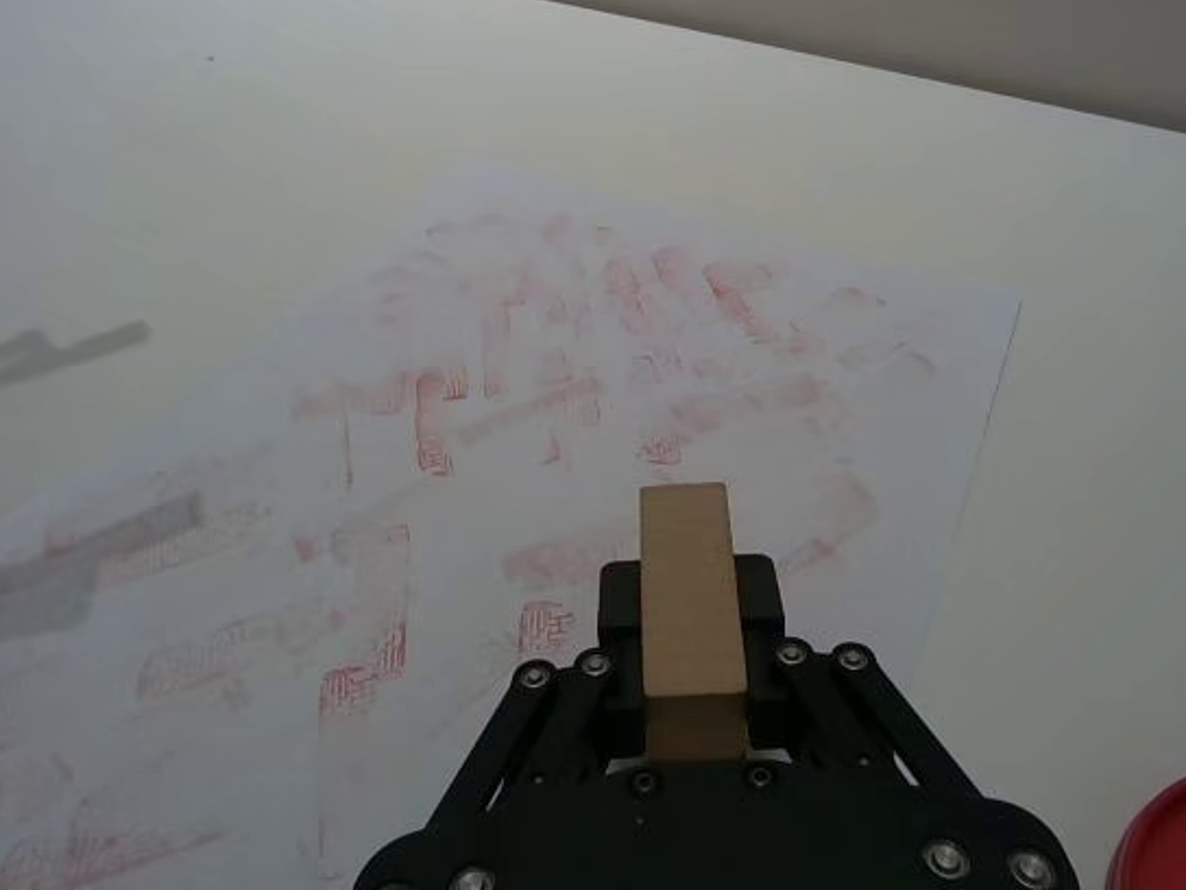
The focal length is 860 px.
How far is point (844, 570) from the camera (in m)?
0.21
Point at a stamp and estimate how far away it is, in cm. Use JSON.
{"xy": [690, 587], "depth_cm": 15.9}
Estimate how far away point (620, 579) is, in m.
0.17
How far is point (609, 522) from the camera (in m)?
0.21
